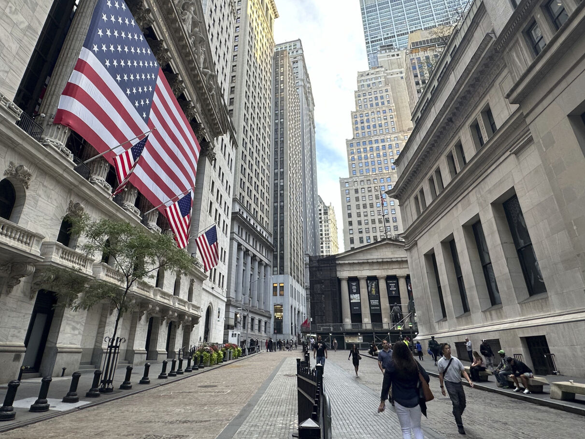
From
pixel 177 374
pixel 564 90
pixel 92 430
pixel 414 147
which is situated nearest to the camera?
pixel 92 430

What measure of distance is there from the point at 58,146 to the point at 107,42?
6.80 metres

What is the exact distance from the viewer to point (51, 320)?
18453mm

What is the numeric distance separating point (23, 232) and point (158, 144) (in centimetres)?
1170

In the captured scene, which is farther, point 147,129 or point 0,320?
point 147,129

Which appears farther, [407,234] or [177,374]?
[407,234]

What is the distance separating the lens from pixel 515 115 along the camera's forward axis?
70.7ft

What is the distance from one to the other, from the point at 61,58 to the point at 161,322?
21.5 metres

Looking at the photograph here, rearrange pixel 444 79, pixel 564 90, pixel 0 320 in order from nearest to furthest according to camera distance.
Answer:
pixel 0 320
pixel 564 90
pixel 444 79

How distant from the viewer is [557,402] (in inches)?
456

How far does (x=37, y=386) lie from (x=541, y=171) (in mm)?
27854

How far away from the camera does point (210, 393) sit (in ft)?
46.2

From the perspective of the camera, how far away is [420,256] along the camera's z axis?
39.9 metres

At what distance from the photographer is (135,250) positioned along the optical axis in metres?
15.3

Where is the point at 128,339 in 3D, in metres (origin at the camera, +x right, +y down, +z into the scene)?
(-12.37, 8.98, 25.68)

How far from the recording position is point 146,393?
14466mm

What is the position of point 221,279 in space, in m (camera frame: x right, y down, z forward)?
(-10.43, 8.68, 50.21)

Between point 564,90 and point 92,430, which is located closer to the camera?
point 92,430

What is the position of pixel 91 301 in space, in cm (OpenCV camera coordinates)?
(-870, 352, 1472)

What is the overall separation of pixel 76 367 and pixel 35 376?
208 cm

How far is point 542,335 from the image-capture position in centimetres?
1995

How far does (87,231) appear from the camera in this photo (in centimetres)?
1561

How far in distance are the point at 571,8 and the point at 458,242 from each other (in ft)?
59.0
